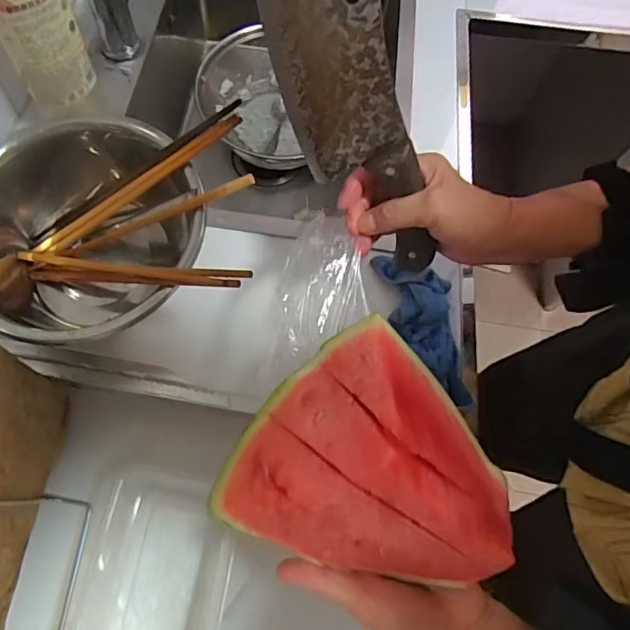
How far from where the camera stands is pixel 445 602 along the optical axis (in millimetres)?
377

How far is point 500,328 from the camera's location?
148.2cm

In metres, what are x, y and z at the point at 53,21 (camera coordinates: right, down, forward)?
(-0.234, -0.262, 0.421)

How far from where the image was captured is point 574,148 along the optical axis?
110.0 centimetres

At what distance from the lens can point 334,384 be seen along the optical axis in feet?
1.129

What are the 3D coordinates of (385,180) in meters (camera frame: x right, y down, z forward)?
(0.049, -0.098, 0.381)

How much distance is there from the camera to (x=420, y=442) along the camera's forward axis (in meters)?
0.308

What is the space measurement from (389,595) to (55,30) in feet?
1.705

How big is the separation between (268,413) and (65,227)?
270 mm

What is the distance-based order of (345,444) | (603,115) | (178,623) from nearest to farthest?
(345,444) → (178,623) → (603,115)

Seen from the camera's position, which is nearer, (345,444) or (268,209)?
(345,444)

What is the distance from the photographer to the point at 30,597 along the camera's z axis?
0.479 meters

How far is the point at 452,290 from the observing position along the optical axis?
513 mm

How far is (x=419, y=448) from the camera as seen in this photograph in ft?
0.998

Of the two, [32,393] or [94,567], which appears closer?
[32,393]

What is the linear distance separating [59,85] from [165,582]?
48.5cm

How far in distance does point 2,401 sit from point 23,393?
1.10 inches

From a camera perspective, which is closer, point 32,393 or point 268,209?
point 32,393

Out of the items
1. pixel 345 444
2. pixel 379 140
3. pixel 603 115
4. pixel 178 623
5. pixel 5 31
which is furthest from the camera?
pixel 603 115

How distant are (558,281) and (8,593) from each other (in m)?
0.521

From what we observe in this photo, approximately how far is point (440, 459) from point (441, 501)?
25 millimetres

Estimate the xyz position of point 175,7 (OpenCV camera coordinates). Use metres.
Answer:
(-0.236, -0.521, 0.819)

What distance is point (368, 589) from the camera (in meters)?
0.366
